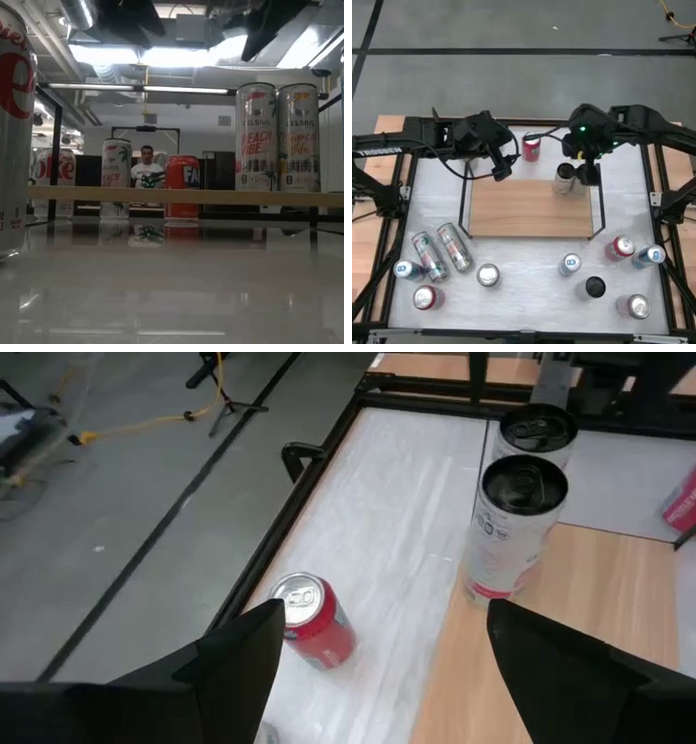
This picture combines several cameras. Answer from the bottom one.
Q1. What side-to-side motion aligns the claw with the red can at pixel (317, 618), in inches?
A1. 1.6 in left, approximately.

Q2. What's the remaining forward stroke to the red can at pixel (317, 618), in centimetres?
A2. 17.0 cm ahead.

